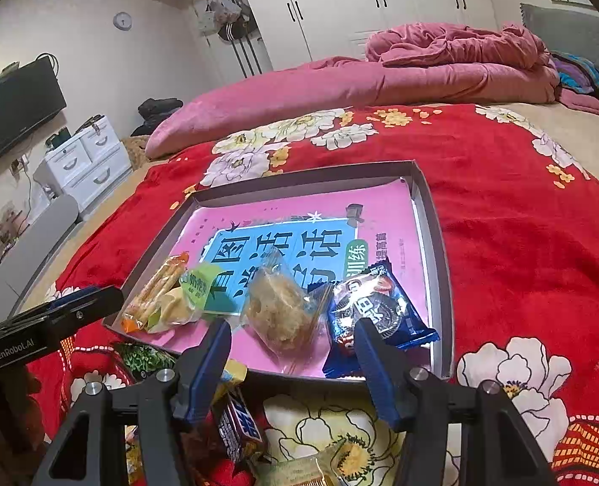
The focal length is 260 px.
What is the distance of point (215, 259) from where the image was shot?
271 millimetres

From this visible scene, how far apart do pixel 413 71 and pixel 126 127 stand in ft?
7.081

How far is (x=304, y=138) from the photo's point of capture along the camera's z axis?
17.69 inches

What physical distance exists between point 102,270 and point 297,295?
35.9 cm

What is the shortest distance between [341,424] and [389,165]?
24.7 cm

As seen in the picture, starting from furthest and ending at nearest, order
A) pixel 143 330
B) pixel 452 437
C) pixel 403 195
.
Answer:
pixel 403 195 → pixel 143 330 → pixel 452 437

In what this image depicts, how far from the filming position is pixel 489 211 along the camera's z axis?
19.6 cm

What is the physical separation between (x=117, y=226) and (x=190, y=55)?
3.057 m

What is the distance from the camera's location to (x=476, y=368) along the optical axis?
117 mm

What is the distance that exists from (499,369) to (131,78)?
2713mm

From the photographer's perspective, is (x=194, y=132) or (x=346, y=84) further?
(x=194, y=132)

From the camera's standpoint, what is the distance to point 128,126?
1.693 metres

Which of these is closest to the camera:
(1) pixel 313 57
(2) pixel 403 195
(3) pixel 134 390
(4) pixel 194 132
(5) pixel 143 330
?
(3) pixel 134 390

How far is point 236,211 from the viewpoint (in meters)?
0.328

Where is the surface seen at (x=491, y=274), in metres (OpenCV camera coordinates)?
(0.151, 0.023, 0.164)

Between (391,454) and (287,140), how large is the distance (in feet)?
1.569

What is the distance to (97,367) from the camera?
19.0 centimetres

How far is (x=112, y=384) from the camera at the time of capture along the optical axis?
0.575 ft

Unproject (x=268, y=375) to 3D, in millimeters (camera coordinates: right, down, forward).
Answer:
(-17, 75, 133)

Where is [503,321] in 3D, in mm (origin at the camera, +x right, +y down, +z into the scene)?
(140, 52, 131)

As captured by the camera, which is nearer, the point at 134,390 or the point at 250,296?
the point at 134,390

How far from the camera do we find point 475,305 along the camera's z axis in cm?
15.0

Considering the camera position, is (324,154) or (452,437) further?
(324,154)
